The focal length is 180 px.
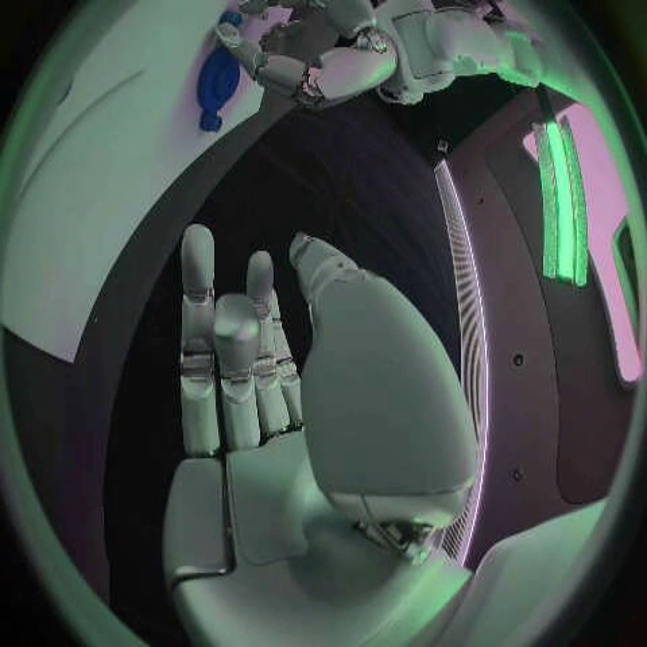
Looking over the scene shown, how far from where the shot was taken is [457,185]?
1.704 metres

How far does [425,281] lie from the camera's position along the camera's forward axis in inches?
49.63
